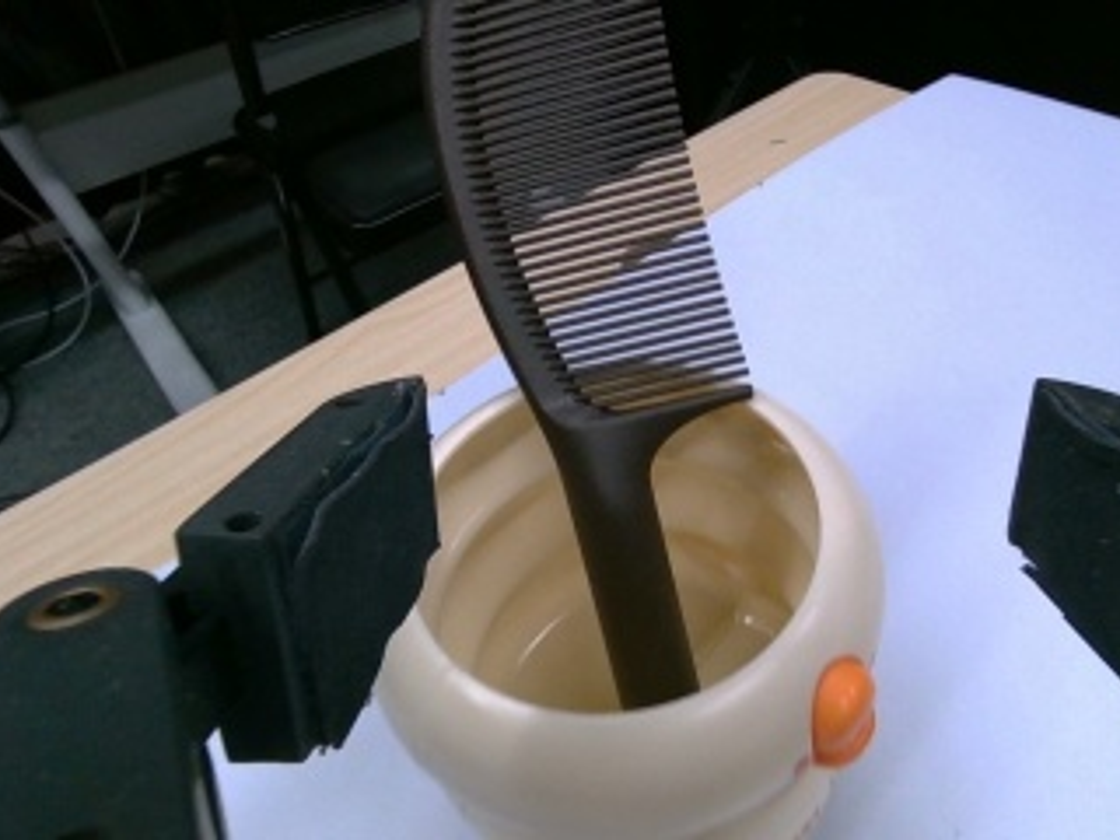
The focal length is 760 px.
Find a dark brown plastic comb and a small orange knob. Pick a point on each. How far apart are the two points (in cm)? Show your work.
Dark brown plastic comb: pixel (561, 141), depth ~ 14.4 cm
Small orange knob: pixel (845, 719), depth ~ 12.4 cm
Gap across the image ~ 11.3 cm
Depth gap = 14.4 - 12.4 = 2.0 cm
Straight-line distance = sqrt(gap across the image**2 + depth gap**2) = sqrt(11.3**2 + 2.0**2) = 11.5 cm
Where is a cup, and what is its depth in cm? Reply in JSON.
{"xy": [712, 764], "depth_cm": 11.9}
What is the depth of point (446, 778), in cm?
12.8
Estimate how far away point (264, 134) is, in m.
0.810
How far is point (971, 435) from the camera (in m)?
0.281
